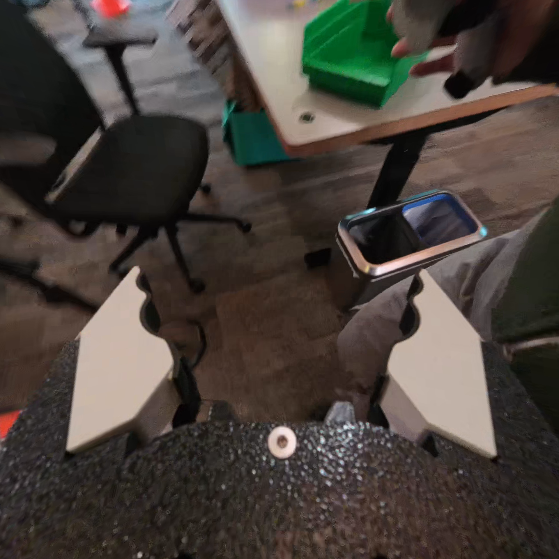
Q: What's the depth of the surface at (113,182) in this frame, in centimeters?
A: 79.0 cm
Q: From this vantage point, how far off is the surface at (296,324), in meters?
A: 1.006 m
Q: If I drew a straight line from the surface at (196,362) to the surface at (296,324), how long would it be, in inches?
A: 17.2 in
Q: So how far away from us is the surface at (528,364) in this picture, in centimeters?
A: 21.1 cm
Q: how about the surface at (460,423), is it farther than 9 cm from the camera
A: No
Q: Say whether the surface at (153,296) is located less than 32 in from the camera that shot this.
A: No
